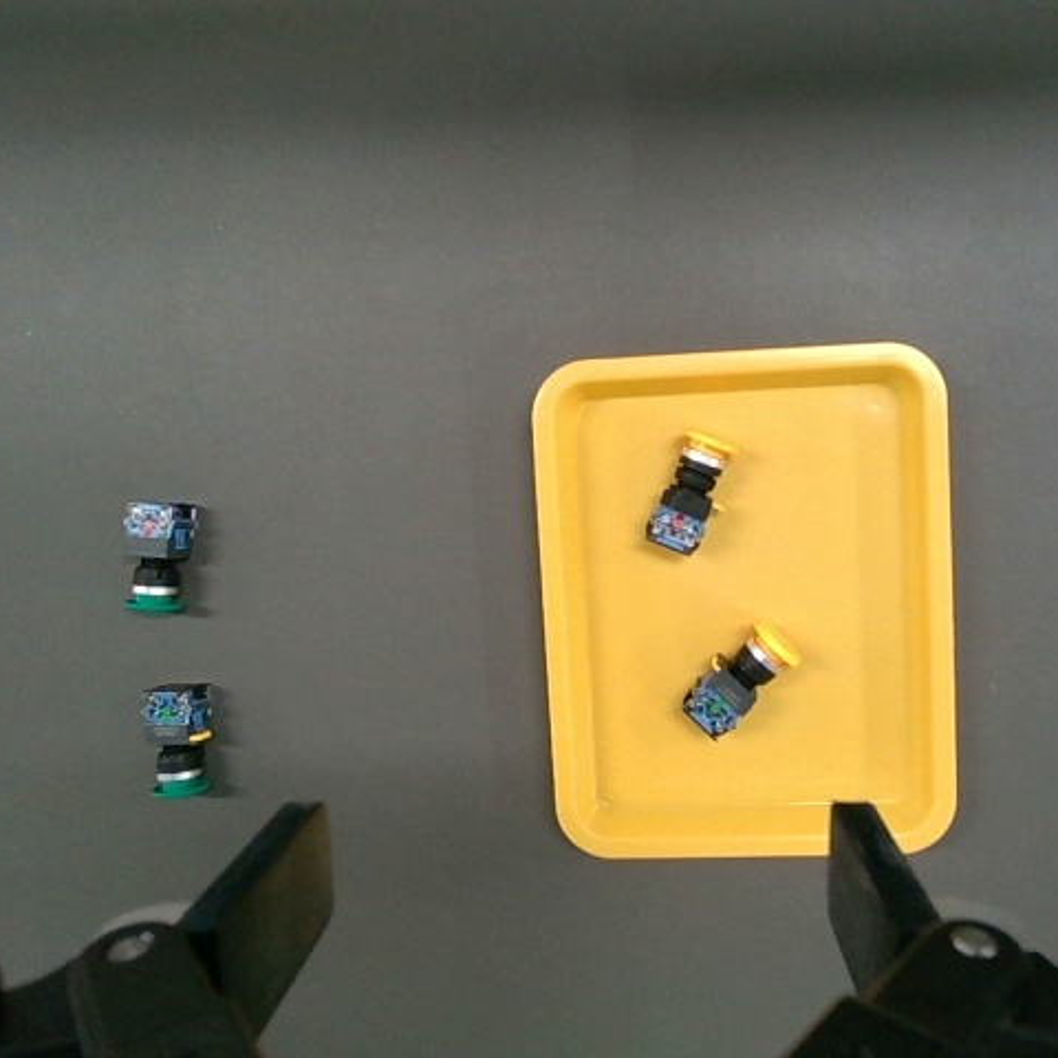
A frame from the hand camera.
Tell me the width of the yellow tray in the real world. Round it. -> Just about 10 in.
Say the depth of the yellow tray. Round it. -> That's 23 in.
